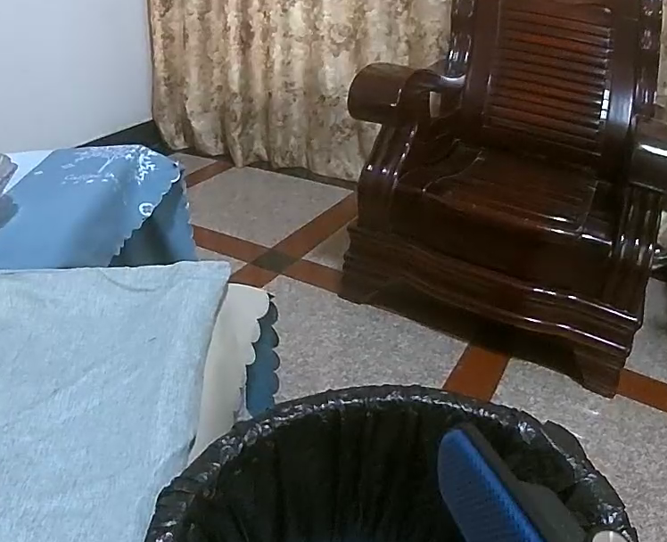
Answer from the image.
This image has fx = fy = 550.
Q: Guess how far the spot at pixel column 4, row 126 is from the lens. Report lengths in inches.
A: 73.6
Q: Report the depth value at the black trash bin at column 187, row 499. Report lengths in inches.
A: 13.4
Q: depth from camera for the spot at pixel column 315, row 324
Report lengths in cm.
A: 140.9
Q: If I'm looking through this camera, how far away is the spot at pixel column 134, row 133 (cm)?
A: 252.8
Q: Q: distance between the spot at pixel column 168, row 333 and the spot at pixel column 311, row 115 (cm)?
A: 191.0
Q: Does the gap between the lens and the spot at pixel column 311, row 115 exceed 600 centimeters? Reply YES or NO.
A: NO.
